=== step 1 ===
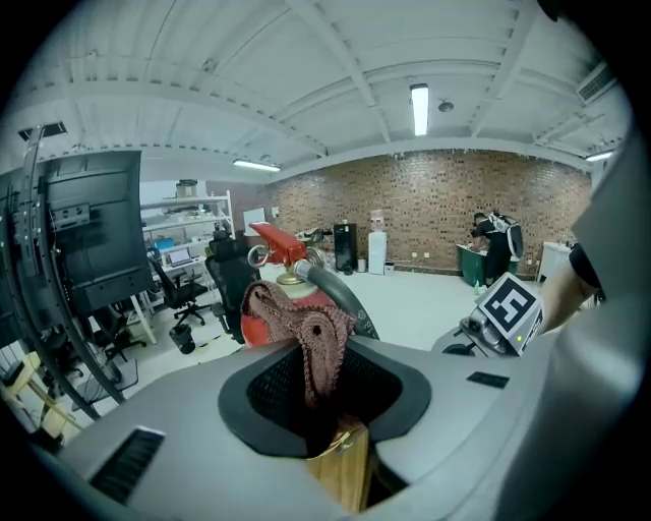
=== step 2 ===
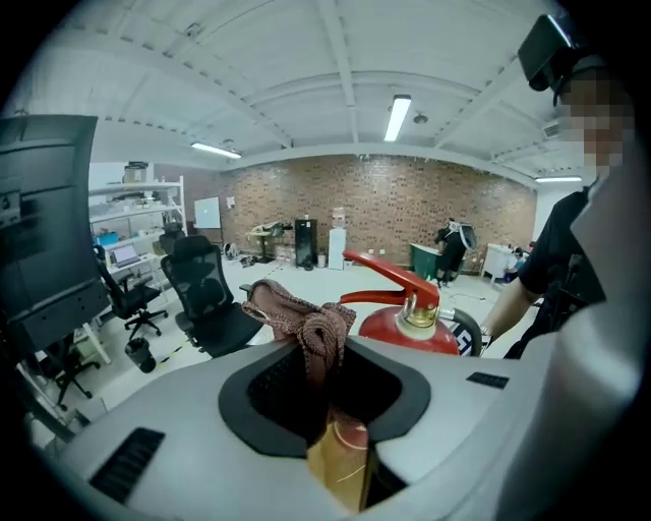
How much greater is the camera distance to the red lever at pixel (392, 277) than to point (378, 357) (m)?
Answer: 0.07 metres
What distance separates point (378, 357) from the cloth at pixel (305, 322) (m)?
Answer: 0.05 metres
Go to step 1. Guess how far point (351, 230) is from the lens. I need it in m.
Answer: 3.10 metres
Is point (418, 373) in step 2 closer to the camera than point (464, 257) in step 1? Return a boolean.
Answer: True
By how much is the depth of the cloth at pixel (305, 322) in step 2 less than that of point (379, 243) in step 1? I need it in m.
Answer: 2.78 metres
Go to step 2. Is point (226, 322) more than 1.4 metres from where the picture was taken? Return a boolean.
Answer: False
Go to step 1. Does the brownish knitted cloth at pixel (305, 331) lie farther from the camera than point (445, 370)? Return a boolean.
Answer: True
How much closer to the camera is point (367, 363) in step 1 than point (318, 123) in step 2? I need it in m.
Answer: 2.22 metres
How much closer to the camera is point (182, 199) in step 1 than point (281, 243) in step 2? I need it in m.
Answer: 1.31 metres
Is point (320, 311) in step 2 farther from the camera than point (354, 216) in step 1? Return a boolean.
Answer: False
